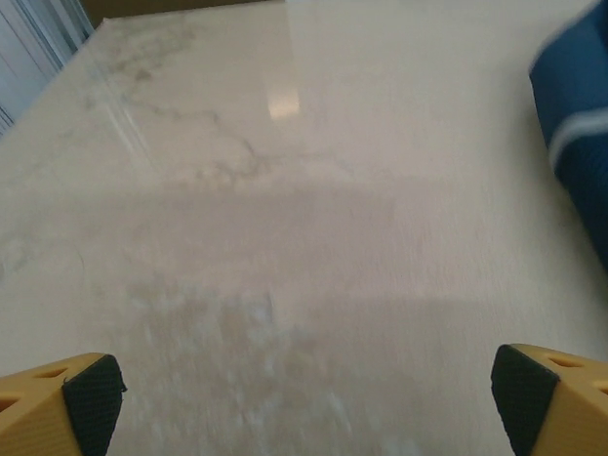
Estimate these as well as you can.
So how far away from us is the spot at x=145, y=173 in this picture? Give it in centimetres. 23.7
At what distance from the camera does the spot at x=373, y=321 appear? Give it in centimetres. 15.9
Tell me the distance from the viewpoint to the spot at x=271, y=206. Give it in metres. 0.207
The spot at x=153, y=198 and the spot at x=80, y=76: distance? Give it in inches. 7.8
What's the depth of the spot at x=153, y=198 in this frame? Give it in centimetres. 22.1
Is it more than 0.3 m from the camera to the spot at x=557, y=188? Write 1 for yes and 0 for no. 0
